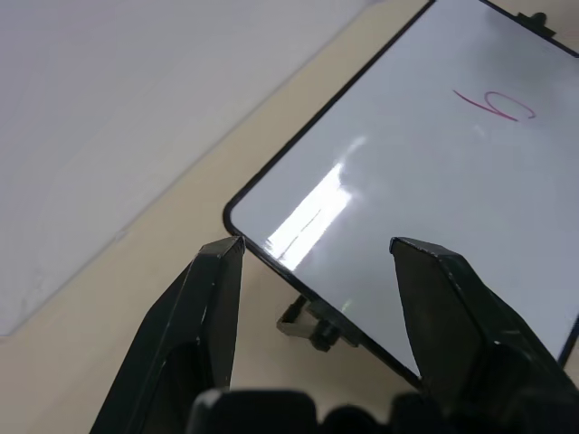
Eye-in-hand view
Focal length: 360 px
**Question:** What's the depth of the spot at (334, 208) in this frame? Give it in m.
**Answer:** 0.199 m

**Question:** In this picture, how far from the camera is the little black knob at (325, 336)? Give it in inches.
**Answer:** 6.8 in

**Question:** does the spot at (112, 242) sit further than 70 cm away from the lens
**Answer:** no

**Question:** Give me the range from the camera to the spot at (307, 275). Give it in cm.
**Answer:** 18.2 cm

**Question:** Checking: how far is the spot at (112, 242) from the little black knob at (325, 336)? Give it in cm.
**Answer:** 28.7 cm

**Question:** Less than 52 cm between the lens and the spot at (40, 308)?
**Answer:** yes

